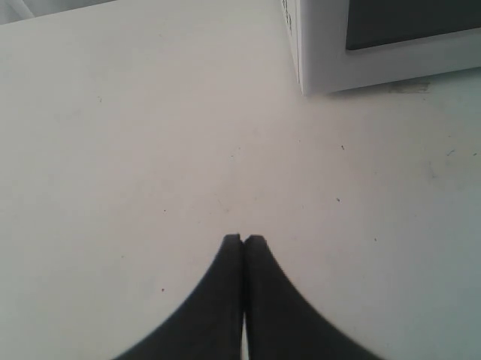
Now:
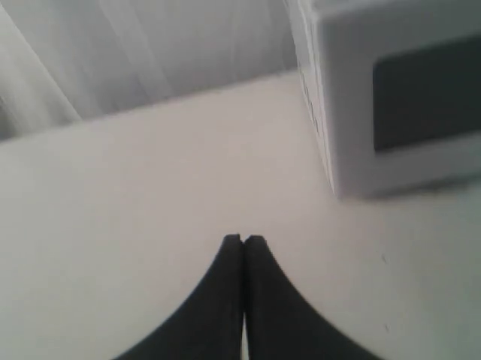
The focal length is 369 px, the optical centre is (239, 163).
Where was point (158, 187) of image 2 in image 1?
[127, 89]
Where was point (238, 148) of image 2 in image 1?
[208, 49]
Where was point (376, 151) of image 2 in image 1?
[347, 51]
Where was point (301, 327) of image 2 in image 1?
on the gripper
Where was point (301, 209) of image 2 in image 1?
[271, 109]
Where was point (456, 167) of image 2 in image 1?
[420, 66]
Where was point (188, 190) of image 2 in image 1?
[158, 92]
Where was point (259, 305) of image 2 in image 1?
on the gripper
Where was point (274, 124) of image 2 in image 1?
[245, 23]
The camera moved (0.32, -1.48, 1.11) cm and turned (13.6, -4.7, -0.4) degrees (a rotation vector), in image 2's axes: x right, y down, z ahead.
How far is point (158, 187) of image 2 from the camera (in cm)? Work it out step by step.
In image 1: (127, 89)
Lens distortion: small
Corrected for the turn = (127, 89) rotated by (-13.6, 4.7, 0.4) degrees = (161, 178)
Disparity in y = 178 − 187 = -9 px, too small to triangulate
Estimated depth ≈ 63.3 cm
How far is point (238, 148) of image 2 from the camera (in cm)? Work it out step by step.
In image 1: (208, 49)
Lens distortion: small
Corrected for the turn = (208, 49) rotated by (-13.6, 4.7, 0.4) degrees = (240, 140)
Disparity in y = 140 − 148 = -8 px, too small to triangulate
Estimated depth ≈ 66.5 cm
